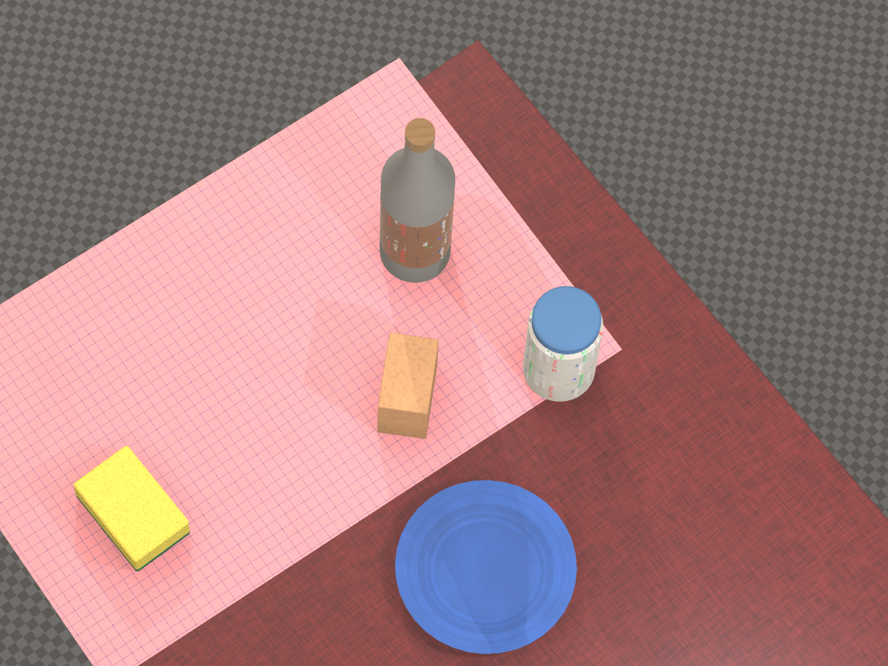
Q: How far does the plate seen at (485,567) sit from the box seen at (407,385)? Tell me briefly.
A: Approximately 0.20 m.
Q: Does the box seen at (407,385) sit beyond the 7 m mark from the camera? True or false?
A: False
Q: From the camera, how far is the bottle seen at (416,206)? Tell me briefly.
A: Somewhere near 3.46 m.
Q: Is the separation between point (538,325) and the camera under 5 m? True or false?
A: True
